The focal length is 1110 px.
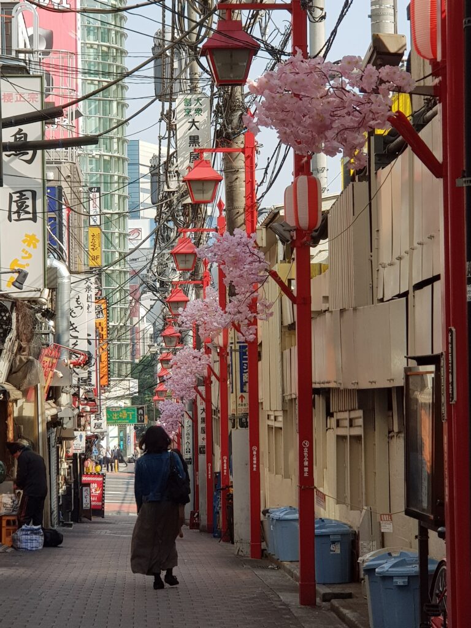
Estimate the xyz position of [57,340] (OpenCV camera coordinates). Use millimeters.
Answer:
(-5950, 870, 37000)

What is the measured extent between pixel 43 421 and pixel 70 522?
867 cm

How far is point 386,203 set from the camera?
43.2 ft

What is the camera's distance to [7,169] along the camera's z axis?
20.8 metres

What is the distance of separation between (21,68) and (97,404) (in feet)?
126

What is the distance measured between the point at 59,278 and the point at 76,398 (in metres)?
10.8

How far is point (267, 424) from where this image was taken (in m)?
28.7

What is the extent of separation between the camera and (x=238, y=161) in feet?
66.4

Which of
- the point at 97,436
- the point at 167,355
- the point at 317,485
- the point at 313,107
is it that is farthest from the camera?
the point at 97,436

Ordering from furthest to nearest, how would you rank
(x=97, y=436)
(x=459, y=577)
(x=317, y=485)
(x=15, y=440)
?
(x=97, y=436) > (x=15, y=440) > (x=317, y=485) > (x=459, y=577)

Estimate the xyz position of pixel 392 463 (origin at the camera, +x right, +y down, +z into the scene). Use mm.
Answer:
(1909, 1820, 13500)

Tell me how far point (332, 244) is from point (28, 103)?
22.6 ft

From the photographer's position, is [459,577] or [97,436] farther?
[97,436]

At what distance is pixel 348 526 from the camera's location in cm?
1462

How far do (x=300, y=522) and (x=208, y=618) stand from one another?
2.11m

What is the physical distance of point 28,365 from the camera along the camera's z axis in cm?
2423

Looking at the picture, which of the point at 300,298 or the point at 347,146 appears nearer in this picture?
the point at 347,146

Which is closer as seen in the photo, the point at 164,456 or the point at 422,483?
the point at 422,483

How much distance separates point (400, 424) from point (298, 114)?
6.50 metres

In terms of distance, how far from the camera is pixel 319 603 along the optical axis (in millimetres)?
13055

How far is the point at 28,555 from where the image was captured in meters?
18.5

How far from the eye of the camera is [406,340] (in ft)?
39.7

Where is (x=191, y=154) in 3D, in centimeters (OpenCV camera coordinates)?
(-117, -417, 2906)
